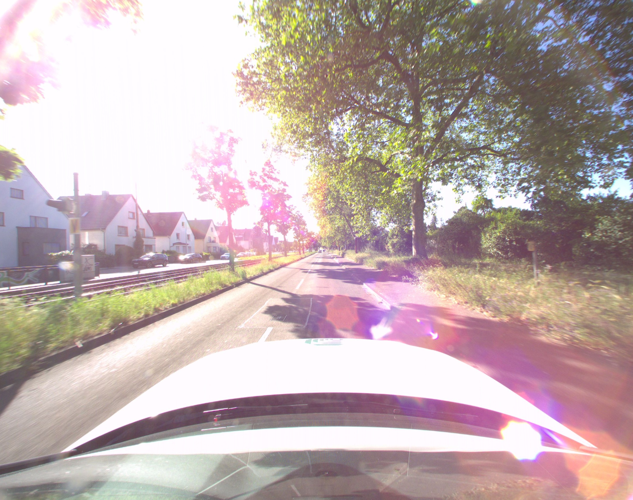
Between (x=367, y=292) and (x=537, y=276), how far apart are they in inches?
172

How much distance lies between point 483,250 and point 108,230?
146ft

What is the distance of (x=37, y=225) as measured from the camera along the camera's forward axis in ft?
82.7

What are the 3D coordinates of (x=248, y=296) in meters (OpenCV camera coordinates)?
(-2.41, 1.57, 7.91)

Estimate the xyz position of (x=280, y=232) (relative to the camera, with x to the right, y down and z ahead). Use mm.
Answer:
(-5608, -2245, 33086)

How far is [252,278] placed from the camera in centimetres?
1275

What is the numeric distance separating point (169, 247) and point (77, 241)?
14.5 meters

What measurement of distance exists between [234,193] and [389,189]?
8.87m

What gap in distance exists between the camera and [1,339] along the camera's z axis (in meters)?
3.40

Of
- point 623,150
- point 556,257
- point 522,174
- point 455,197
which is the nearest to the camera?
point 623,150

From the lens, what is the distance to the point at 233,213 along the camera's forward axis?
43.9 ft

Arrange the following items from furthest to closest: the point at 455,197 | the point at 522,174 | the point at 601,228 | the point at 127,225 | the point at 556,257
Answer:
the point at 127,225 > the point at 455,197 > the point at 556,257 > the point at 601,228 > the point at 522,174

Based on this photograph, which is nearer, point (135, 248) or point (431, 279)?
point (431, 279)

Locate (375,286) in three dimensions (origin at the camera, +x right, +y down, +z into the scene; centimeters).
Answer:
(201, 139, 867)

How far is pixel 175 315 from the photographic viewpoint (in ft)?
19.0

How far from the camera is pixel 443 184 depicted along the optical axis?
5937 mm

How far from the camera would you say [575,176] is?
9.64m

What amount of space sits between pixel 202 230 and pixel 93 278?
50917mm

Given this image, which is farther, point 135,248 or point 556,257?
point 135,248

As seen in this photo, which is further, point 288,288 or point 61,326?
point 288,288

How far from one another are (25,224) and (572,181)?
42.9 m

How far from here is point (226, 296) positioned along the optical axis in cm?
798

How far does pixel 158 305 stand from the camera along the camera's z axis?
19.6 ft
